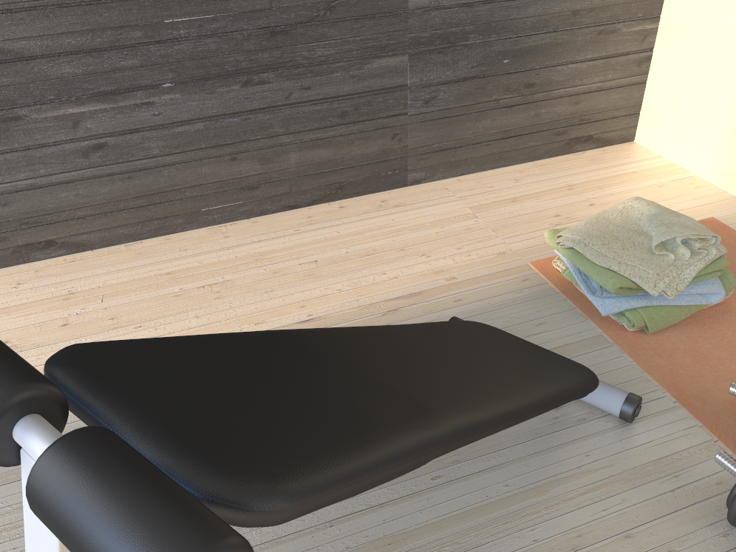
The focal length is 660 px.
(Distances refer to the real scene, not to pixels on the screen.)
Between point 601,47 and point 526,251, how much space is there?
943 millimetres

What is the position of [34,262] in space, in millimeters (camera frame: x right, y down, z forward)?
(-1085, -43, 2126)

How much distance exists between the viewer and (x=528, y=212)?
2297 millimetres

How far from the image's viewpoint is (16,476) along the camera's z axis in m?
1.41

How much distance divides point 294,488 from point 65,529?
19 cm

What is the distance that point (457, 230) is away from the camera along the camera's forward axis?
221 centimetres

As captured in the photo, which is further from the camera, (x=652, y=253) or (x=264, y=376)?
(x=652, y=253)

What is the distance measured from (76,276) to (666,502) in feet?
5.71

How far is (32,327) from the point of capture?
6.05 ft

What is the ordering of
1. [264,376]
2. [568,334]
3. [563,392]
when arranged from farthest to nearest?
[568,334] → [563,392] → [264,376]

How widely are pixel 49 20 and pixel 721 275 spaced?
1971mm

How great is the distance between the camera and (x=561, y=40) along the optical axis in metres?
2.39

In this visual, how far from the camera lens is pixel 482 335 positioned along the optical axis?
1442mm

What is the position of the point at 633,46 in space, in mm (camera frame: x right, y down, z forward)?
(1017, -880, 2515)

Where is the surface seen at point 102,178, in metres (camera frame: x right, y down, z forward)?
(-0.84, -0.31, 2.06)

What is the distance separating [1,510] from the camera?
1342 millimetres

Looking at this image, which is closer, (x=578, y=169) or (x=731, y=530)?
(x=731, y=530)

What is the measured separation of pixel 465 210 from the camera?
2320mm

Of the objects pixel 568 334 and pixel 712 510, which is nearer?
pixel 712 510

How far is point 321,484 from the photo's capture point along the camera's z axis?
0.60m

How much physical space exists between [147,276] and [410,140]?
3.40 ft

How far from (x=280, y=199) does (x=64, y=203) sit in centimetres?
70

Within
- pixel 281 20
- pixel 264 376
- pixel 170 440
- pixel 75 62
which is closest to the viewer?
pixel 170 440
